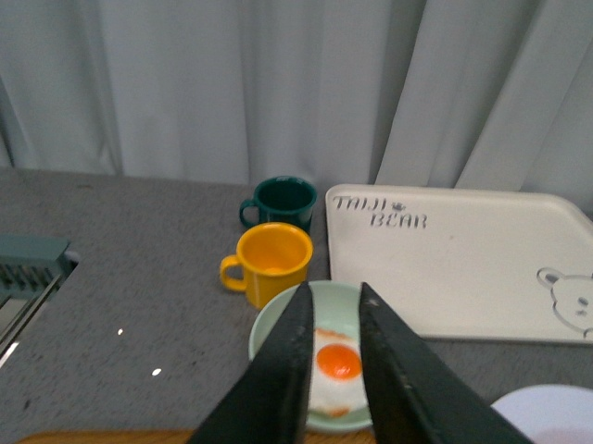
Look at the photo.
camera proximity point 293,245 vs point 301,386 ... Point 301,386
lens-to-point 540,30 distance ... 41.8 cm
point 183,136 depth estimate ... 54.8 cm
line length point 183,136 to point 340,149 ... 23.2 cm
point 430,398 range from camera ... 6.1 cm
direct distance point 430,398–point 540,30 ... 50.7 cm
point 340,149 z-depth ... 54.0 cm
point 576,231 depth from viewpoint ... 53.6 cm
